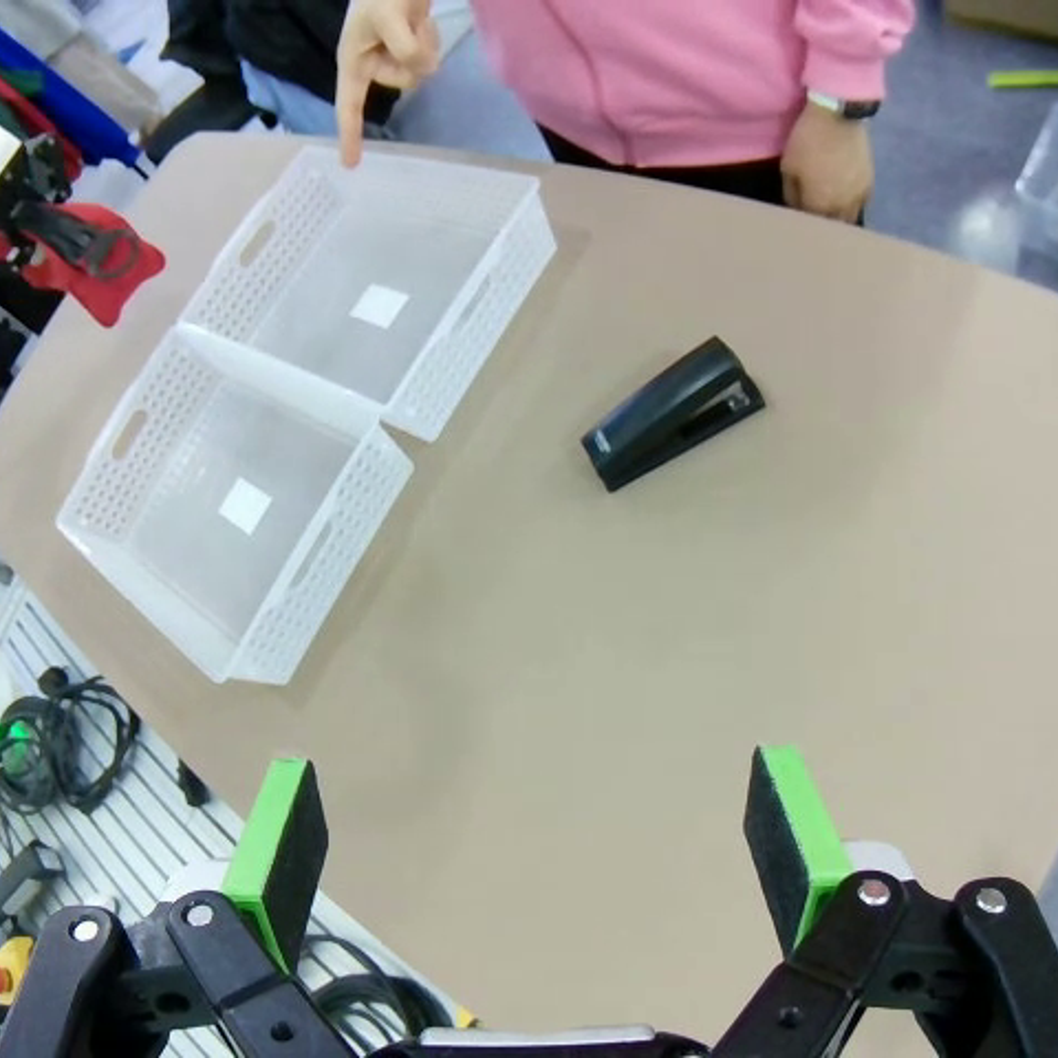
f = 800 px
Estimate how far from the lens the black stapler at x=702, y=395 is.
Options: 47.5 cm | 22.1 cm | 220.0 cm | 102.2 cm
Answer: 47.5 cm
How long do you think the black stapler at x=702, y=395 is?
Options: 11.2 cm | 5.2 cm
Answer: 11.2 cm
